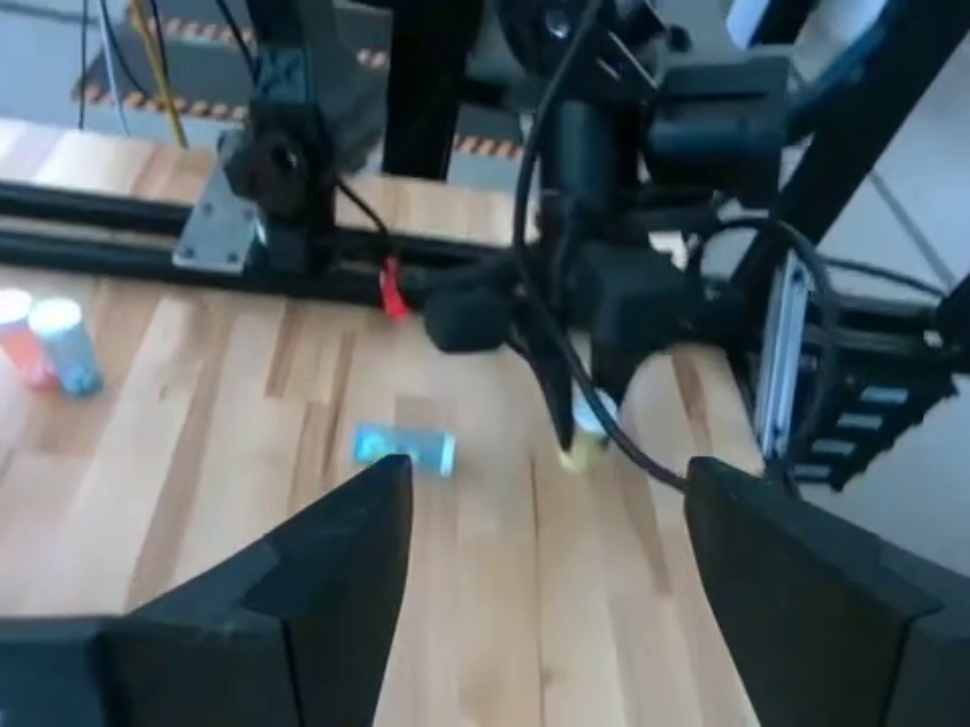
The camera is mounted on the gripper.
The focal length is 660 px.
How far should the hand move laterally to line up with the white cap seen at (5,305)? Tell me briefly.
About 28.6 centimetres left, I think.
Measured only along the gripper's pointing direction, how far away from the fingertips is the white cap seen at (5,305)? Tell me briefly.
25.8 centimetres along the approach axis.
